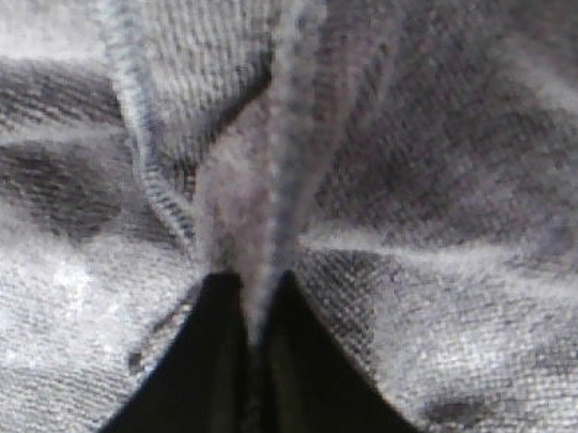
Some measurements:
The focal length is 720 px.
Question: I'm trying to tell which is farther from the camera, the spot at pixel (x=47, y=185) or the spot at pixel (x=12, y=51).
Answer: spot at pixel (x=47, y=185)

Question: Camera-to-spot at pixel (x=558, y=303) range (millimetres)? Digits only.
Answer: 123

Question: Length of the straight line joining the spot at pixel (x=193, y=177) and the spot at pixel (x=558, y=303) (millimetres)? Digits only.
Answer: 63

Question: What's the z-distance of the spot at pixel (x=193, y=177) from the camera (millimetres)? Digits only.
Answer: 119

